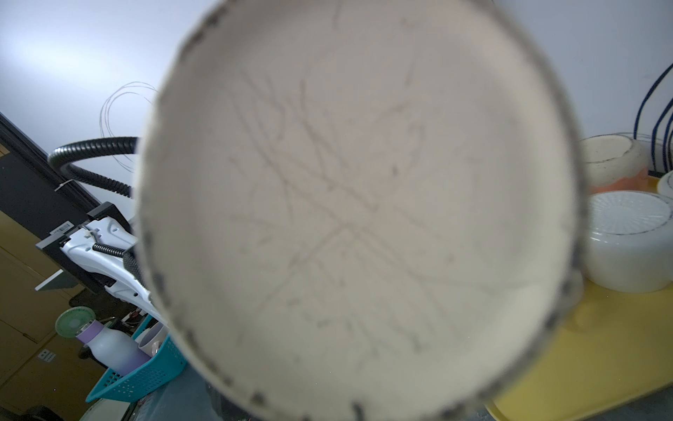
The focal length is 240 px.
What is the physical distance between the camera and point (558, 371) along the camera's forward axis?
26.9cm

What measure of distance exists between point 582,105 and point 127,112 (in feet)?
3.21

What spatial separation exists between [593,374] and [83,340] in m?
0.99

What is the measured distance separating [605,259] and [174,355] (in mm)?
885

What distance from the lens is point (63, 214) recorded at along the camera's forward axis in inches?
26.00

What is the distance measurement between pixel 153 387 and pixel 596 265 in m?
0.99

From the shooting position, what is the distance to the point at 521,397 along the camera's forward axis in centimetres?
26.9

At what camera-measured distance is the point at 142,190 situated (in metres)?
0.04

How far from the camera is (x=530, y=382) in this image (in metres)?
0.27

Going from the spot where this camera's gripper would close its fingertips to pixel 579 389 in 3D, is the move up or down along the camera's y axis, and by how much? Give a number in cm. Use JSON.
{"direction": "down", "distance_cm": 12.9}

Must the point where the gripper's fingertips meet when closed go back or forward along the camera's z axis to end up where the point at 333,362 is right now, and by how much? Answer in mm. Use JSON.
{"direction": "back", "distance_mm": 40}

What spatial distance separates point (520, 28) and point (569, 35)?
0.10 m

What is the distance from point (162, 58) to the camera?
52.6 centimetres

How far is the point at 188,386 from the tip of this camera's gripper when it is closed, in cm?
74.3

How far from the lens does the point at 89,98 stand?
53.6 cm

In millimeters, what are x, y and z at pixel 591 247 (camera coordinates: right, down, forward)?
(314, 43, 280)

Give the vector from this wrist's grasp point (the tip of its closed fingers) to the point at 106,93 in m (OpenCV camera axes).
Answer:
(-0.505, -0.297, 0.442)

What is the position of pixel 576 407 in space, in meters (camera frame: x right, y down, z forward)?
(0.257, 0.191, 0.243)

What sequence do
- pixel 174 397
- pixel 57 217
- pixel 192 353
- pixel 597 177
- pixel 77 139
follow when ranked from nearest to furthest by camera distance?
1. pixel 192 353
2. pixel 597 177
3. pixel 77 139
4. pixel 174 397
5. pixel 57 217

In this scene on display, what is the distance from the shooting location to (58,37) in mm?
492

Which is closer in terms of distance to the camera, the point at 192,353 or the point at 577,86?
the point at 192,353

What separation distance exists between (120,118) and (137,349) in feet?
1.91

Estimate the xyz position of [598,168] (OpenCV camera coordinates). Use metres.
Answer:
(0.380, -0.054, 0.331)

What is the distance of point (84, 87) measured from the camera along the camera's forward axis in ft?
1.73

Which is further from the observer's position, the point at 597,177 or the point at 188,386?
the point at 188,386

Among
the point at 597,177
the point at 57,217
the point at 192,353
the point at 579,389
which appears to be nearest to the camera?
the point at 192,353

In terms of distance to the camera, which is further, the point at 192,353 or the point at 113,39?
the point at 113,39
